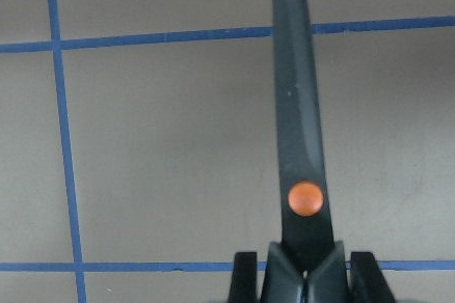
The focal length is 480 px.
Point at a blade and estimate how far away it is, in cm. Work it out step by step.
Position in the image: (308, 239)
Edge pixels: (275, 88), (316, 86)
Apparent span = √((316 − 275)² + (88 − 86)²) = 41 px
Actual span ≈ 1.2 cm
Depth = focal length × actual span ÷ apparent span = 480 × 1.2 ÷ 41 = 14.0 cm
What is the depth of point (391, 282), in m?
0.487
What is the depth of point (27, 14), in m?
0.505
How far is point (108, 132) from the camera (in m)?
0.508
